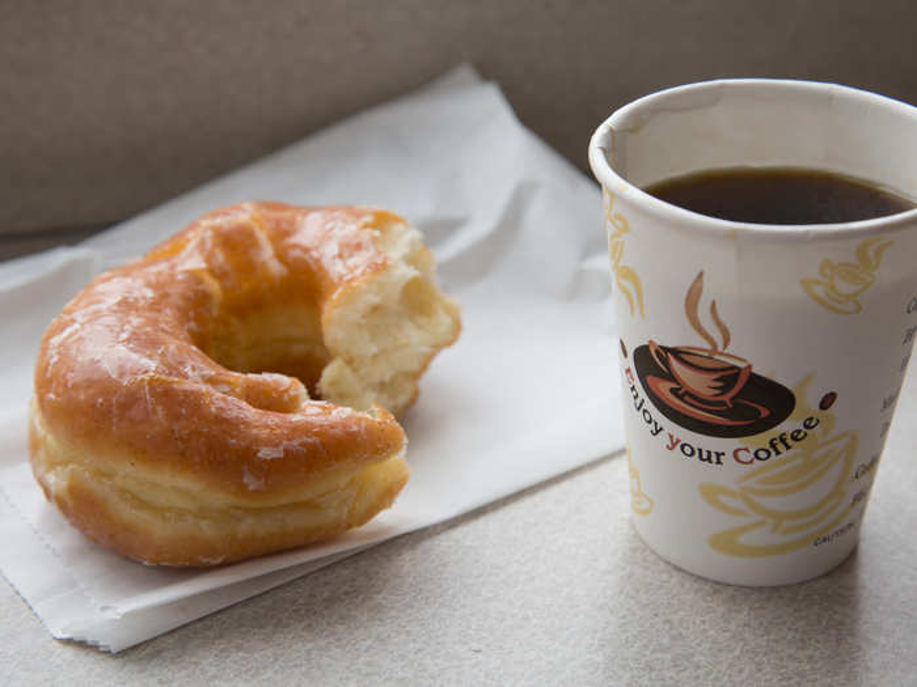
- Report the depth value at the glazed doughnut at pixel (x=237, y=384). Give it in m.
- About 0.34 meters from the camera.
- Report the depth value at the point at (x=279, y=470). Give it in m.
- About 0.33 meters from the camera.
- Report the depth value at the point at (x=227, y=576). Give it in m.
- About 0.34 meters from the camera.
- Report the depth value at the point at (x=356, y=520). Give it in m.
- About 0.34 meters from the camera.
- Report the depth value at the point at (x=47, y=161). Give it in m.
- About 0.48 meters from the camera.
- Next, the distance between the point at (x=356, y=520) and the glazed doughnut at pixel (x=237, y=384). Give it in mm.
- Around 38 millimeters.
